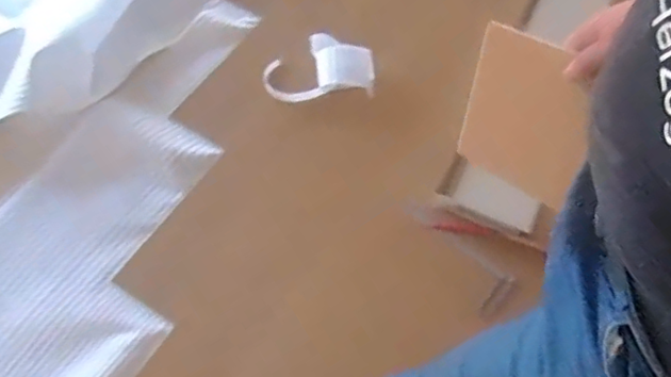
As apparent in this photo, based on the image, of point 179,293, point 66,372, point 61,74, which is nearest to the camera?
point 66,372

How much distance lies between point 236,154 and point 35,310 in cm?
56.8

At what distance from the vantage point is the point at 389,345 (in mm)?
1511

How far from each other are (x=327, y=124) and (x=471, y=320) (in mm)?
602

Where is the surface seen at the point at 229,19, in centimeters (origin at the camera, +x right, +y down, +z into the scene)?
(-29.6, -47.2, 176.1)

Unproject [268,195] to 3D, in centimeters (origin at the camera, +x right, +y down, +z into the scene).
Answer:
(-16.6, 1.7, 157.1)

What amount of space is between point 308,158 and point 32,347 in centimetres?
75.6

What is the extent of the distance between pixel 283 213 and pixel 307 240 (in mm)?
89

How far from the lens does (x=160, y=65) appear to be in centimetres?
167.4

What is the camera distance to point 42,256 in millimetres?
1385

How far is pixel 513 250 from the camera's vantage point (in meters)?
1.43

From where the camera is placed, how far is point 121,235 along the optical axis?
56.48 inches

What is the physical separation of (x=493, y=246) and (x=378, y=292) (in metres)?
0.30

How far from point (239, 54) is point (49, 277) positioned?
75.4 centimetres

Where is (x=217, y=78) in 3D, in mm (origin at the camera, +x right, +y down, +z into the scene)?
(-313, -294, 1679)

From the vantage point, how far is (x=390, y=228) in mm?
1597

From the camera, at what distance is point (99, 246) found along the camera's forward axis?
141.4 centimetres

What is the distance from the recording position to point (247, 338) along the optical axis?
1.47m

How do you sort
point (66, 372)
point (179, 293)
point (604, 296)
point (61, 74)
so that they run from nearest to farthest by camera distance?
point (604, 296)
point (66, 372)
point (179, 293)
point (61, 74)

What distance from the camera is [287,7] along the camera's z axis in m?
1.84

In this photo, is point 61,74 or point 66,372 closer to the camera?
point 66,372

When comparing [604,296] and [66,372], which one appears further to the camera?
[66,372]
